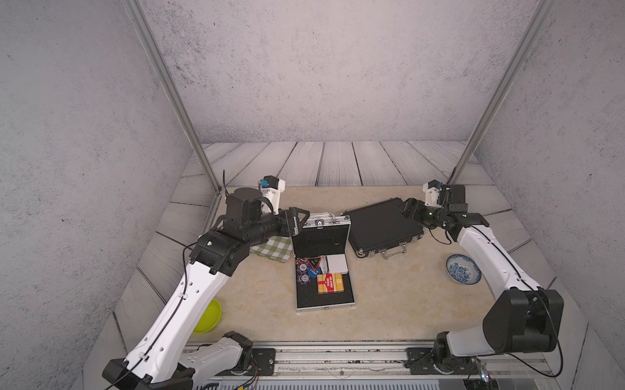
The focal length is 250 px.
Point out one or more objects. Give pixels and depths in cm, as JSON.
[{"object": "aluminium front rail", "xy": [333, 363], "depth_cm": 75.7}]
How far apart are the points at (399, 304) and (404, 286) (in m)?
0.07
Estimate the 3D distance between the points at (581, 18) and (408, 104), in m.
0.47
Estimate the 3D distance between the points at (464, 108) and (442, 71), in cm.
18.6
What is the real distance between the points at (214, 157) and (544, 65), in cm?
124.8
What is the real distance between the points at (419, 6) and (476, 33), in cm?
21.4
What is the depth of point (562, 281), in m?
0.70
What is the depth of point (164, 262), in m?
0.85
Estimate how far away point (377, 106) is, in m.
0.96
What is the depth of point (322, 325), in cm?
82.4
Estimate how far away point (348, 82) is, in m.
0.89
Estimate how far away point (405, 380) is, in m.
0.72
